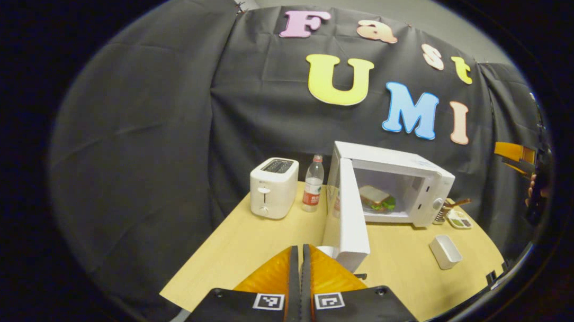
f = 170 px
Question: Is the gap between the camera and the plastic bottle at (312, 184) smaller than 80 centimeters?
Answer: yes

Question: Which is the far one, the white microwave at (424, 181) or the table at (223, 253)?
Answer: the white microwave

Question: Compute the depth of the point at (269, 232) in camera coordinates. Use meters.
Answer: 0.481 meters

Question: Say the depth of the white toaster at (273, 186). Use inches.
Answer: 20.2 inches

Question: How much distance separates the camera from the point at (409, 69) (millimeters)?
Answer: 640 millimeters

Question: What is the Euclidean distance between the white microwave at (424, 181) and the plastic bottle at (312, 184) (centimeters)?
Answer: 41.6 centimeters

